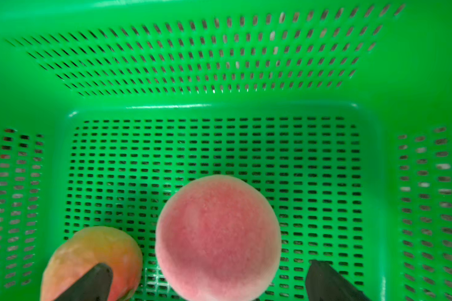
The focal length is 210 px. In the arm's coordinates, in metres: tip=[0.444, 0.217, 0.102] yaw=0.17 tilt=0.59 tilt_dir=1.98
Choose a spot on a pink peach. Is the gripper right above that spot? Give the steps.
Pink peach: at (218, 240)
Going straight down, the gripper lands at: (215, 261)
Gap right in the picture ≈ 0.002 m
Gap up in the picture ≈ 0.010 m
Picture right, in the arm's axes = (cos(yaw), sin(yaw)) = (cos(0.17), sin(0.17)) = (0.986, 0.169)
Picture up, in the arm's axes = (-sin(yaw), cos(yaw)) = (-0.169, 0.986)
Move = gap right · picture right + gap up · picture up = 0.002 · (0.986, 0.169) + 0.010 · (-0.169, 0.986) = (0.000, 0.010) m
Goal = tip + move = (0.444, 0.217) + (0.000, 0.010) = (0.444, 0.227) m
Length of the move = √(0.000² + 0.010²) = 0.010 m
Lined up (within 0.02 m)? 0.010 < 0.02, so yes
